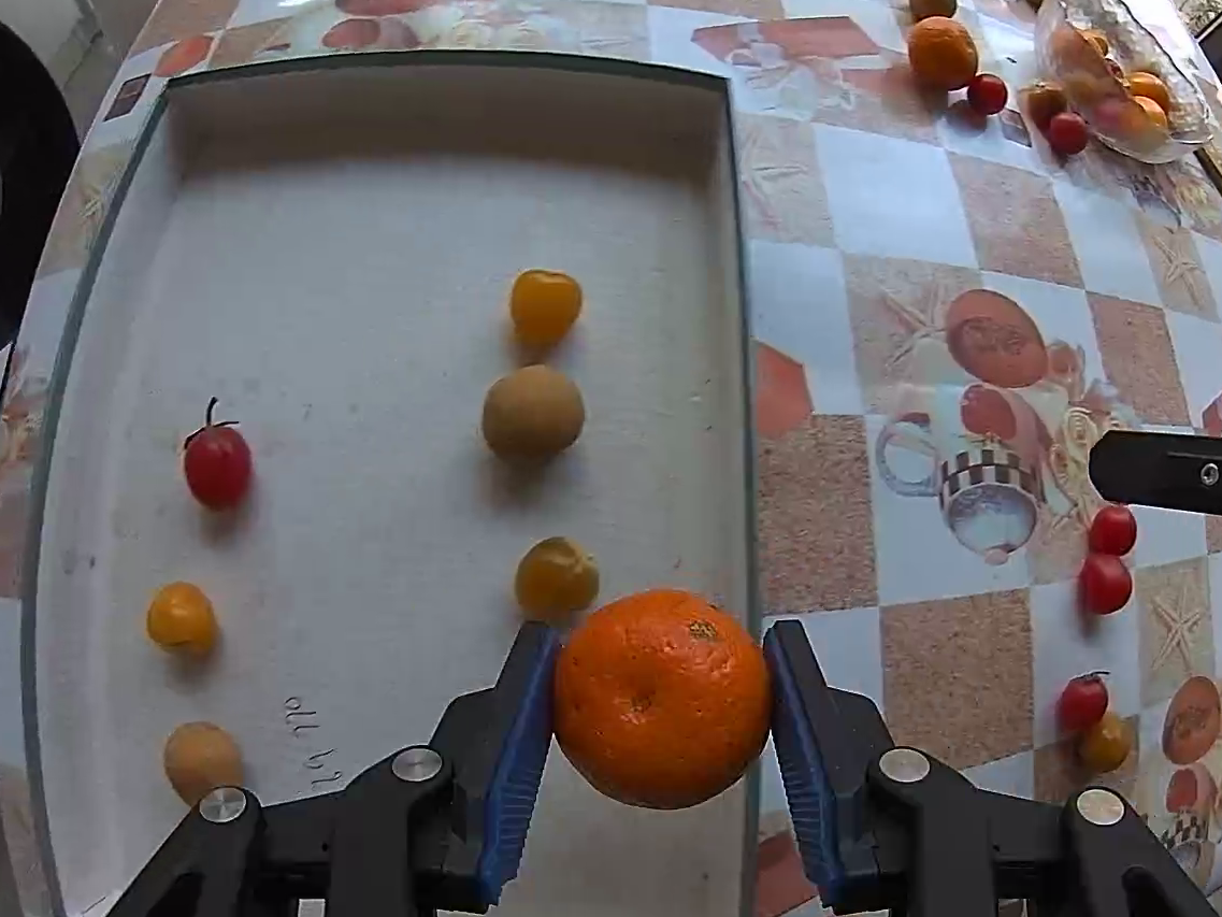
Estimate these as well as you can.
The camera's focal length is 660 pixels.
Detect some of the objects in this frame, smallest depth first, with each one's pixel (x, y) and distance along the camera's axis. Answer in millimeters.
- brown round fruit: [199, 758]; 133 mm
- yellow cherry tomato: [180, 617]; 143 mm
- red cherry tomato: [217, 461]; 153 mm
- yellow cherry tomato: [556, 578]; 165 mm
- brown round fruit: [534, 412]; 168 mm
- yellow cherry tomato: [544, 304]; 182 mm
- yellow cherry tomato: [1108, 743]; 190 mm
- red cherry tomato: [1084, 699]; 194 mm
- red cherry tomato: [1105, 581]; 204 mm
- red cherry tomato: [987, 94]; 251 mm
- red cherry tomato: [1067, 133]; 259 mm
- brown round fruit: [1043, 101]; 265 mm

